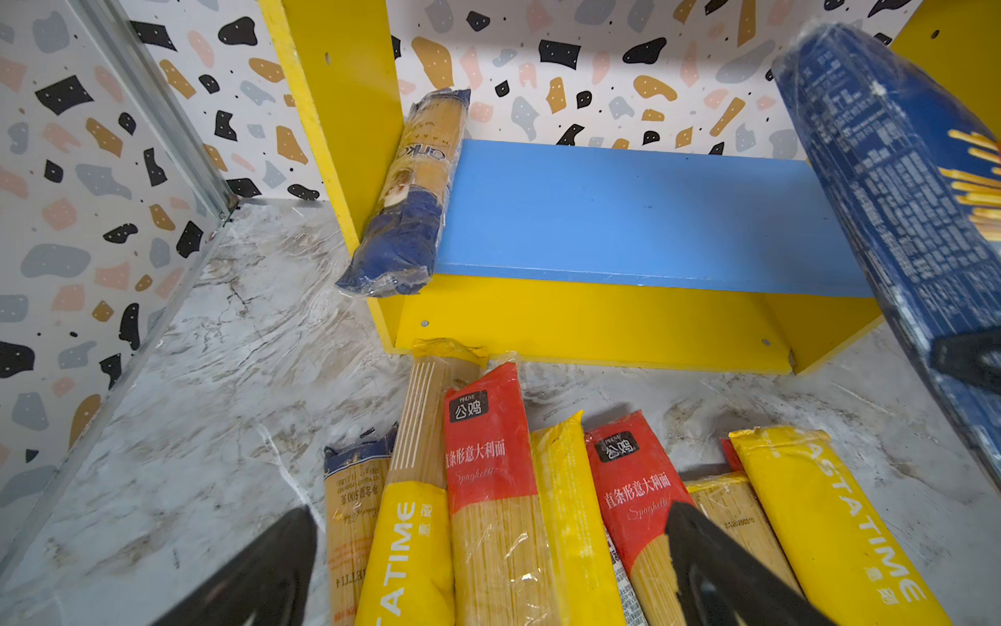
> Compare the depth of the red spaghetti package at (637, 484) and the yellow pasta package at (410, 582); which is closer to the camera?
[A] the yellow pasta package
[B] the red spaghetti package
A
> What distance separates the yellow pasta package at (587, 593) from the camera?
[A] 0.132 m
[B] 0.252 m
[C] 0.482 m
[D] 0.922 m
B
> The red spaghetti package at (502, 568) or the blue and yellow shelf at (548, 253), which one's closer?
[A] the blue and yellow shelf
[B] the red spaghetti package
B
